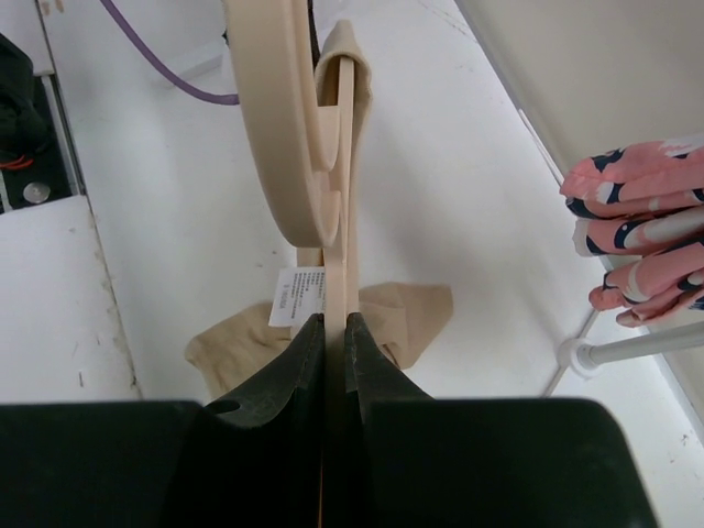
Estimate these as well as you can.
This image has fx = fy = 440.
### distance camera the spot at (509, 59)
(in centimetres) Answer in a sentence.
The camera sees the spot at (509, 59) at a depth of 79.1 centimetres.

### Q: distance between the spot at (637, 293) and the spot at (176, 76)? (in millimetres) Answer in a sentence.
The estimated distance from the spot at (176, 76) to the spot at (637, 293) is 649 millimetres.

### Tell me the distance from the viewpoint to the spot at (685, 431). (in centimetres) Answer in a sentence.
The distance between the lens and the spot at (685, 431) is 63.5 centimetres.

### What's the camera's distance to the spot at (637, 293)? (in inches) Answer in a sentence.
The spot at (637, 293) has a depth from the camera of 13.4 inches.

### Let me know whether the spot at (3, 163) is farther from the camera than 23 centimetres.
yep

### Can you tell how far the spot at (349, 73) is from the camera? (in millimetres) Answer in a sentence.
The spot at (349, 73) appears at a camera distance of 192 millimetres.

